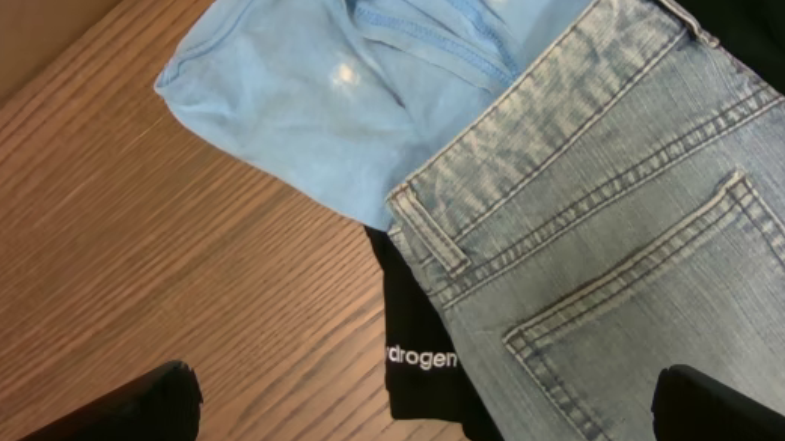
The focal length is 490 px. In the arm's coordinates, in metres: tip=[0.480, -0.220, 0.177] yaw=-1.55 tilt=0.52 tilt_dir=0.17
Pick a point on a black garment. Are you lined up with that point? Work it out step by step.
Black garment: at (431, 389)
Where the gripper would land: (451, 308)
Offset right in the picture ≈ -0.011 m
Offset up in the picture ≈ -0.045 m
Picture right, in the arm's axes = (cos(yaw), sin(yaw)) = (cos(-1.55), sin(-1.55)) = (0.021, -1.000)
Picture up, in the arm's axes = (-sin(yaw), cos(yaw)) = (1.000, 0.021)
Move = offset right × picture right + offset up × picture up = -0.011 × (0.021, -1.000) + (-0.045) × (1.000, 0.021) = (-0.045, 0.010) m
Goal = tip + move = (0.480, -0.220) + (-0.045, 0.010) = (0.435, -0.210) m
Distance to move = √((-0.045)² + 0.010²) = 0.046 m
Lined up (within 0.02 m)? 0.046 ≥ 0.02, so no
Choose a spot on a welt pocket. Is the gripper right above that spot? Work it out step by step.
Welt pocket: at (716, 303)
Where the gripper would land: (451, 308)
Offset right in the picture ≈ 0.120 m
Offset up in the picture ≈ 0.006 m
Picture right, in the arm's axes = (cos(yaw), sin(yaw)) = (cos(-1.55), sin(-1.55)) = (0.021, -1.000)
Picture up, in the arm's axes = (-sin(yaw), cos(yaw)) = (1.000, 0.021)
Move = offset right × picture right + offset up × picture up = 0.120 × (0.021, -1.000) + 0.006 × (1.000, 0.021) = (0.009, -0.120) m
Goal = tip + move = (0.480, -0.220) + (0.009, -0.120) = (0.489, -0.340) m
Distance to move = √(0.009² + (-0.120)²) = 0.120 m
Lined up (within 0.02 m)? 0.120 ≥ 0.02, so no
